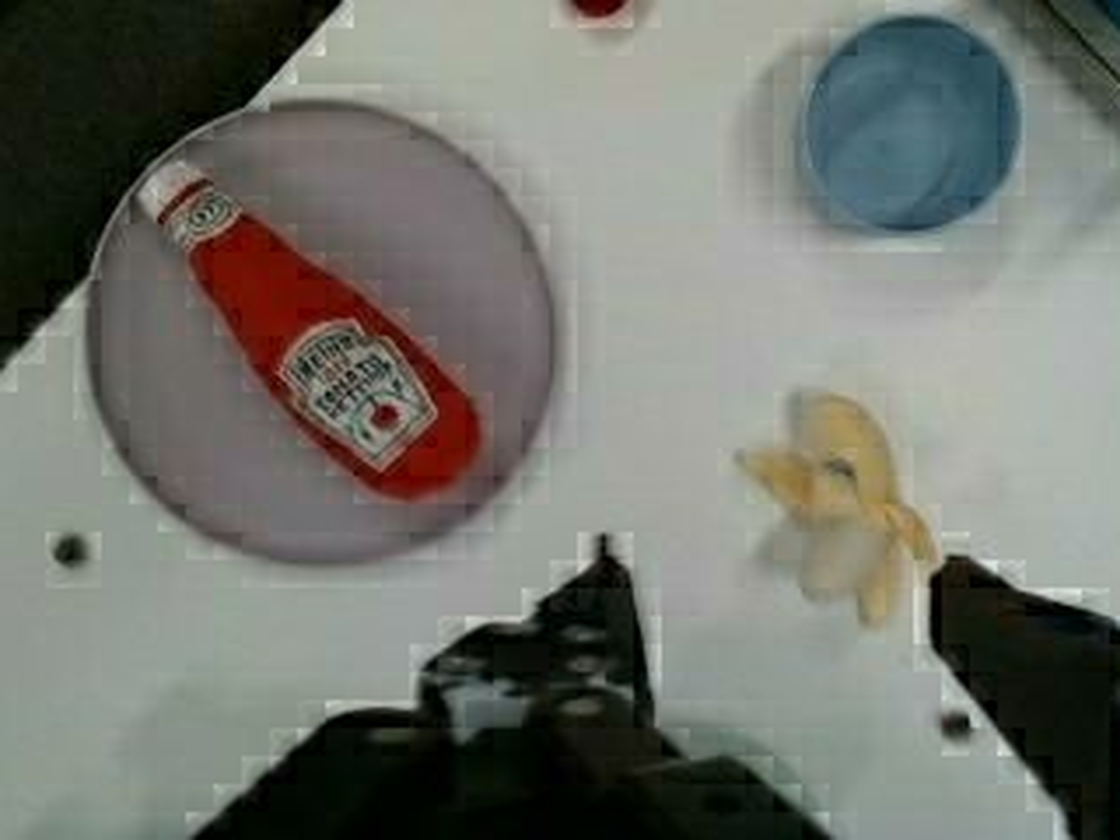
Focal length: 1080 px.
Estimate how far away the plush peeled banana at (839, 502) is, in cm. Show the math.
Actual size: about 11.3 cm
Edges: (800, 422), (892, 611)
Size in the image = sqrt((892 - 800)^2 + (611 - 422)^2) = 210 px
Distance = focal length * actual size / size in the image = 1080 * 11.3 / 210 = 58.1 cm
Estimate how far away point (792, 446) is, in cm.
58.1
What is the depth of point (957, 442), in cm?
58.5
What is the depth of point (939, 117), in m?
0.575
